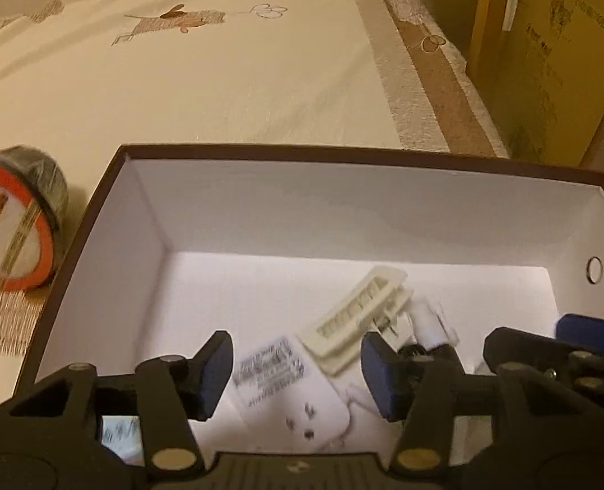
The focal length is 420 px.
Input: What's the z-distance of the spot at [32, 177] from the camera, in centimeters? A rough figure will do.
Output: ~28 centimeters
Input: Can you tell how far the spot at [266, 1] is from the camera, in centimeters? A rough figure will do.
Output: ~67 centimeters
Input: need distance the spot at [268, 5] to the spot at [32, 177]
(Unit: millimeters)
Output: ~564 millimeters
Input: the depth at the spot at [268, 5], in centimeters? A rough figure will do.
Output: ~66 centimeters
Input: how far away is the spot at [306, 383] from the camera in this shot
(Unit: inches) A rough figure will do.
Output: ~10 inches
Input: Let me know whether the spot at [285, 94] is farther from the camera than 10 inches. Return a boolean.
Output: true
